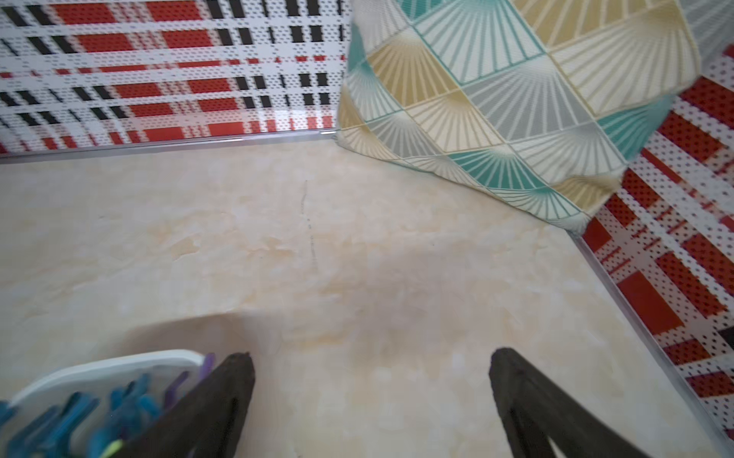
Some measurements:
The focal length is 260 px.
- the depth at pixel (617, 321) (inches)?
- 11.3 inches
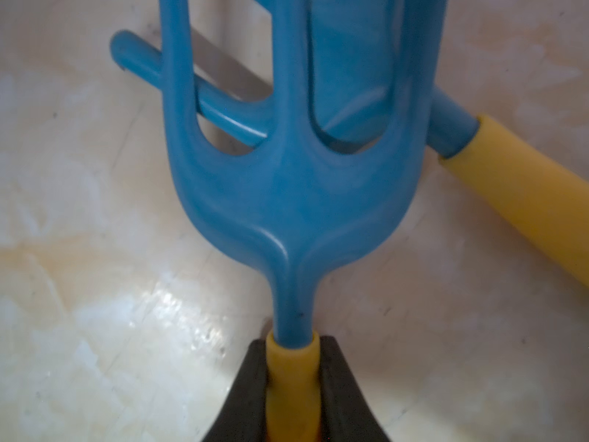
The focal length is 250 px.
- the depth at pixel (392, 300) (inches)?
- 3.8 inches
